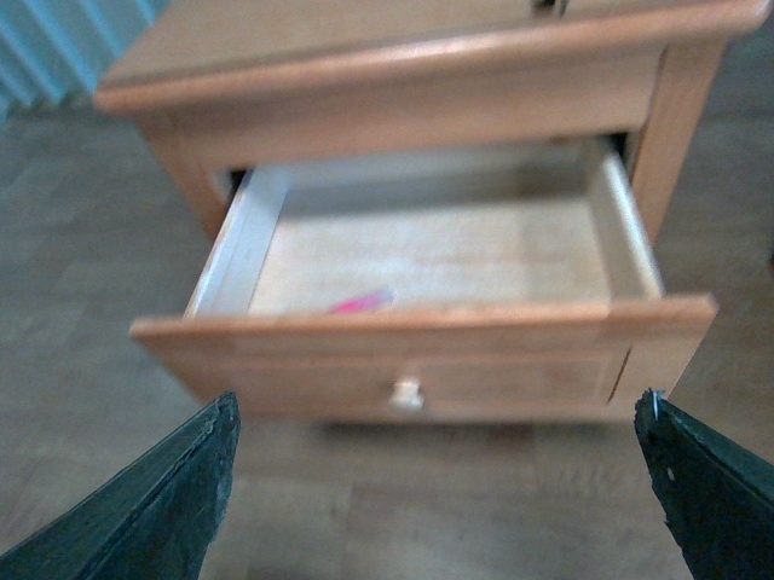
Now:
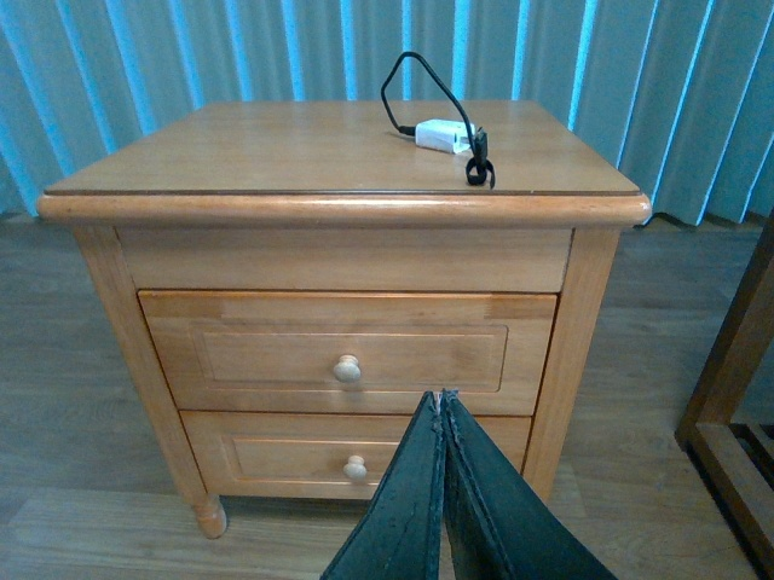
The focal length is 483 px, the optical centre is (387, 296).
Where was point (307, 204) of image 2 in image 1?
[357, 64]
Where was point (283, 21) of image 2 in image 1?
out of view
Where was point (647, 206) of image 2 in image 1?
[762, 9]
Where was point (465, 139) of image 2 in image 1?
out of view
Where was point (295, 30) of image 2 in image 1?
out of view
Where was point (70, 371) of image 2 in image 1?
[165, 245]
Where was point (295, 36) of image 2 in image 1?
out of view
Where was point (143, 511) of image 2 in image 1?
hidden
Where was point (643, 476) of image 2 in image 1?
[728, 305]
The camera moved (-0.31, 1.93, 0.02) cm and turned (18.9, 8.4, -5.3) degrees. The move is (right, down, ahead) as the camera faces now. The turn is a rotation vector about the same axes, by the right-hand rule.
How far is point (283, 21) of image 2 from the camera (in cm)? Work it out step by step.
In image 1: out of view, so can't triangulate
Depth ≈ 124.2 cm
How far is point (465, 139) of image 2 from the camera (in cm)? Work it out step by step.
In image 1: out of view, so can't triangulate
Depth ≈ 45.5 cm
